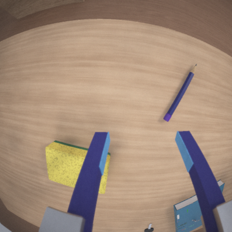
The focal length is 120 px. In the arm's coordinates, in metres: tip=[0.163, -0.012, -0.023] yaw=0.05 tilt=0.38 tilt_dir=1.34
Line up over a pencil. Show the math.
Pencil: at (180, 95)
Spot straight below the gripper: (136, 125)
Offset right in the picture: about 0.061 m
Offset up in the picture: about 0.042 m
Picture right, in the arm's axes = (cos(yaw), sin(yaw)) = (cos(0.05), sin(0.05)) = (0.999, 0.050)
Picture up, in the arm's axes = (-sin(yaw), cos(yaw)) = (-0.050, 0.999)
Move = offset right * picture right + offset up * picture up = 0.061 * (0.999, 0.050) + 0.042 * (-0.050, 0.999) = (0.059, 0.045) m
New position = tip + move = (0.163, -0.012) + (0.059, 0.045) = (0.222, 0.033) m
Distance to move = sqrt(0.059^2 + 0.045^2) = 0.074 m
Already lined up (within 0.02 m)? 0.074 >= 0.02, so no
